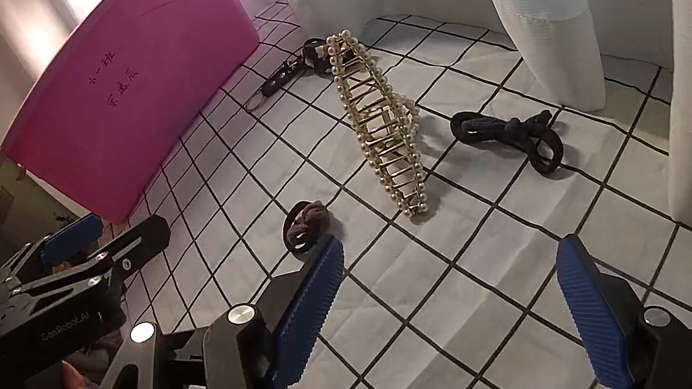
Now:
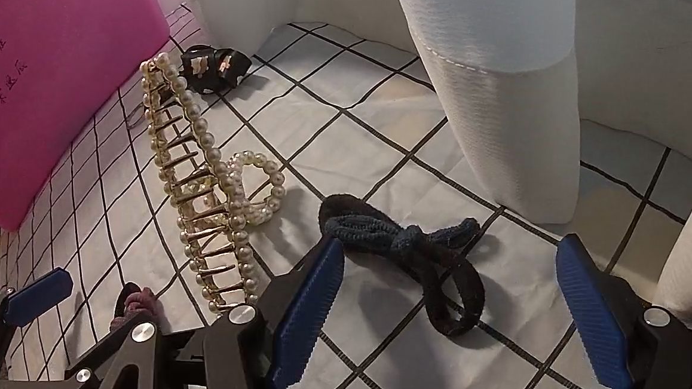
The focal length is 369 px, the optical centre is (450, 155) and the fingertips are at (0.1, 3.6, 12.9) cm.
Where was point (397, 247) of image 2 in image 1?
[508, 129]
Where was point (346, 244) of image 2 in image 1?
[476, 134]
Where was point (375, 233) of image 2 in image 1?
[493, 123]
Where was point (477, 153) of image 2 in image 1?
[545, 73]
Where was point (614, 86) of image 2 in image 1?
[618, 31]
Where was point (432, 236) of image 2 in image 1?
[525, 122]
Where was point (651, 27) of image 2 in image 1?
out of view
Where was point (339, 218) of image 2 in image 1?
[468, 121]
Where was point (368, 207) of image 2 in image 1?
[482, 115]
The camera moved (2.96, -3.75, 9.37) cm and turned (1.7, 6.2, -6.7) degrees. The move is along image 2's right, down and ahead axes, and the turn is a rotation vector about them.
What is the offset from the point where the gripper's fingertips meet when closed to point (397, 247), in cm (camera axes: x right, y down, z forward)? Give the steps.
Match in image 1: (508, 129)
Lens distortion: small
Without the rotation = (508, 129) rotated by (-1.7, -6.2, 6.7) degrees = (470, 145)
Disparity in y = 145 - 247 = -102 px
Pixels from centre = 145 - 155 = -10 px
Depth = (focal length * move down - pixels from centre * move ahead) / disparity = (369 * (-3.75) - (-10) * 9.37) / (-102) = (-1383.75 - (-93.7)) / (-102) = -1290.05 / (-102) = 12.6 cm
Right of the camera = (x - centre x) * depth / focal length = (397 - 450) * 12.6 / 369 = -1.8 cm
Down from the camera = (y - centre y) * depth / focal length = (247 - 155) * 12.6 / 369 = 3.1 cm
From the fingertips = (right, down, depth) - fingertips = (-1.8, 3.1, 12.6) - (0.1, 3.6, 12.9) = (-1.9, -0.5, -0.3) cm
Between the fingers? yes
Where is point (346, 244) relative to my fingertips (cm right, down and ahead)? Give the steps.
Match in image 1: (476, 134)
Lens distortion: small
Without the rotation = (476, 134) rotated by (-1.7, -6.2, 6.7) degrees = (438, 146)
Disparity in y = 146 - 244 = -98 px
Pixels from centre = 146 - 155 = -9 px
Depth = (focal length * move down - pixels from centre * move ahead) / disparity = (369 * (-3.75) - (-9) * 9.37) / (-98) = (-1383.75 - (-84.33)) / (-98) = -1299.42 / (-98) = 13.3 cm
Right of the camera ~ -3.9 cm
Down from the camera ~ 3.4 cm
From the fingertips = (right, down, depth) - fingertips = (-3.9, 3.4, 13.3) - (0.1, 3.6, 12.9) = (-4.0, -0.2, 0.4) cm
Between the fingers? maybe
